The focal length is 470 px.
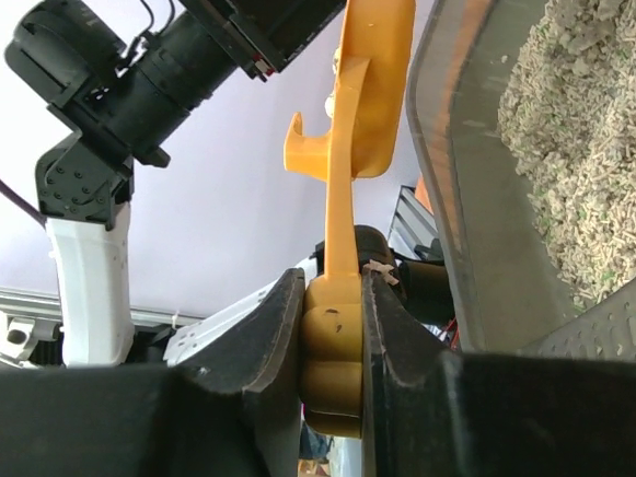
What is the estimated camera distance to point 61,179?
1.229 ft

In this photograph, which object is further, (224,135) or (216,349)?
(224,135)

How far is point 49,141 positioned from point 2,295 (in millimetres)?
277

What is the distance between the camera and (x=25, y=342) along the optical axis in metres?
0.76

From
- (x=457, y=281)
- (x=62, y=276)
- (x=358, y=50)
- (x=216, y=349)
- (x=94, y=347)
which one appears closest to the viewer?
(x=216, y=349)

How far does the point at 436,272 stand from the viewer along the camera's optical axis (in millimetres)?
467

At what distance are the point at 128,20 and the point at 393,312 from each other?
0.68 m

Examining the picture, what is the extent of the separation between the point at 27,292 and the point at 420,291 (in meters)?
0.67

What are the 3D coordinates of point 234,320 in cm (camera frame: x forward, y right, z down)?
(47.5, -8.3, 8.2)

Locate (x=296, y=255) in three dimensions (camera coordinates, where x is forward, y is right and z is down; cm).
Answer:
(79.8, -3.6, 2.8)

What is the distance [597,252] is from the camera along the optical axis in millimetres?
291

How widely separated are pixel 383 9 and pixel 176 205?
605 millimetres

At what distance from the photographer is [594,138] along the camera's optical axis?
303 mm

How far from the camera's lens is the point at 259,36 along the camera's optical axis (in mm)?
328

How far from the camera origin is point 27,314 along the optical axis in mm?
771

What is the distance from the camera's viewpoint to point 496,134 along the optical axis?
419mm

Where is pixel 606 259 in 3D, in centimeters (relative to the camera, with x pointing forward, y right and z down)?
(28.2, 17.8, 1.3)

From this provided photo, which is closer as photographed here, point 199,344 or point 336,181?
point 336,181

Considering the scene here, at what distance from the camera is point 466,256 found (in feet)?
1.11

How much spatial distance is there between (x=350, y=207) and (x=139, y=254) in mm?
689

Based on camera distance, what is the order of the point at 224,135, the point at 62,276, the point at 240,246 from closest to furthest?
the point at 62,276 → the point at 224,135 → the point at 240,246

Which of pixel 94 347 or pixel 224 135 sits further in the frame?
pixel 224 135

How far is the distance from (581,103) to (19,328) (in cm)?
82.7
